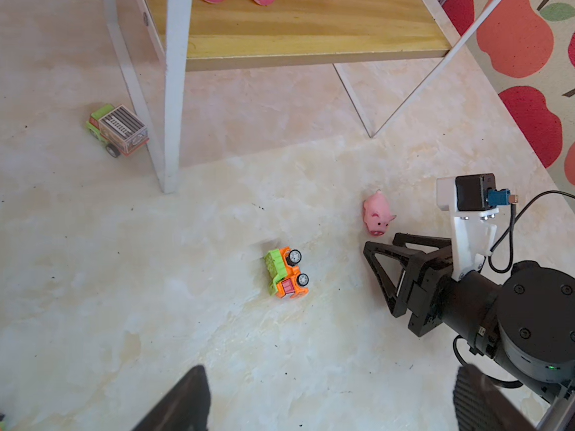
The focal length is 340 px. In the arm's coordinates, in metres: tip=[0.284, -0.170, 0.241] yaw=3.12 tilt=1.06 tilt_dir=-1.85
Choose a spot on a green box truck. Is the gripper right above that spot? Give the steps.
Green box truck: at (117, 135)
Going straight down, the gripper lands at: (215, 395)
Error right in the image ≈ -0.120 m
Error up in the image ≈ 0.184 m
Image right, in the arm's axes = (cos(yaw), sin(yaw)) = (cos(3.12), sin(3.12)) = (-1.000, 0.022)
Image up, in the arm's axes = (-sin(yaw), cos(yaw)) = (-0.022, -1.000)
Move = error right × image right + error up × image up = -0.120 × (-1.000, 0.022) + 0.184 × (-0.022, -1.000) = (0.116, -0.187) m
New position = tip + move = (0.284, -0.170) + (0.116, -0.187) = (0.400, -0.357) m
Distance to move = √(0.116² + (-0.187)²) = 0.220 m
Lined up (within 0.02 m)? 0.220 ≥ 0.02, so no
